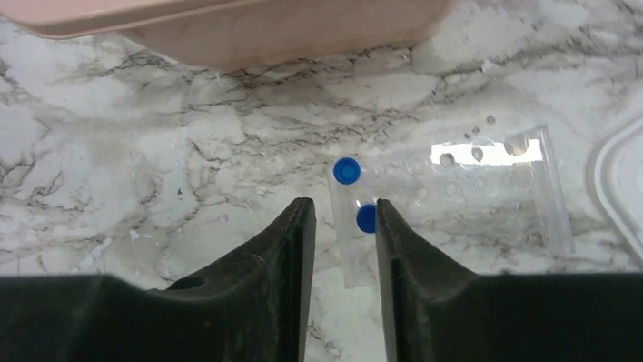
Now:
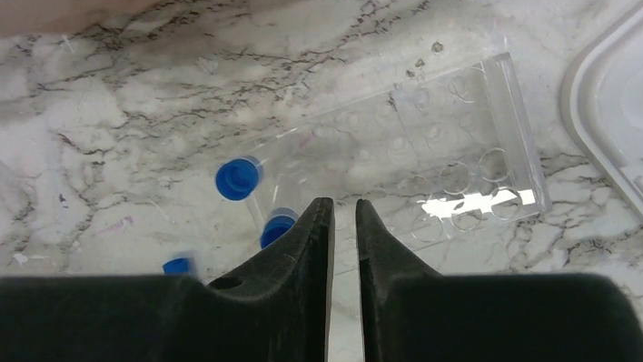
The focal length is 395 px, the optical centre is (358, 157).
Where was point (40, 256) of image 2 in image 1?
[149, 236]
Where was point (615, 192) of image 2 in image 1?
[632, 259]
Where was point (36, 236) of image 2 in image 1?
[151, 218]
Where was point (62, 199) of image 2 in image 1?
[179, 192]
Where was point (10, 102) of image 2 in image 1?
[165, 114]
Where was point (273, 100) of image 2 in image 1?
[359, 141]
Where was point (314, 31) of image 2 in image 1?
[398, 95]
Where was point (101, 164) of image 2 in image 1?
[216, 169]
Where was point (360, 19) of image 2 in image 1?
[433, 91]
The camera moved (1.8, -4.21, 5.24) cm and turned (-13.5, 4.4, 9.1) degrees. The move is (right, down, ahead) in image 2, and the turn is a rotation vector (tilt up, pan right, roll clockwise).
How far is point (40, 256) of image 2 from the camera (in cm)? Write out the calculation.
Match in image 1: (149, 236)
Lens distortion: small
Corrected for the turn = (149, 236) rotated by (13.5, -4.4, -9.1) degrees = (124, 178)
Disparity in x = 124 − 40 = 84 px
Pixels from centre = 124 − 358 = -234 px
Depth = (focal length × move right − pixels from centre × move ahead) / disparity = (395 × 1.8 − (-234) × 5.24) / 84 = (711 − (-1226.16)) / 84 = 1937.16 / 84 = 23.1 cm
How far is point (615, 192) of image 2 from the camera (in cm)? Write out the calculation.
Match in image 1: (632, 259)
Lens distortion: small
Corrected for the turn = (632, 259) rotated by (13.5, -4.4, -9.1) degrees = (589, 123)
Disparity in y = 123 − 192 = -69 px
Pixels from centre = 123 − 157 = -34 px
Depth = (focal length × move down − pixels from centre × move ahead) / disparity = (395 × (-4.21) − (-34) × 5.24) / (-69) = (-1662.95 − (-178.16)) / (-69) = -1484.79 / (-69) = 21.5 cm
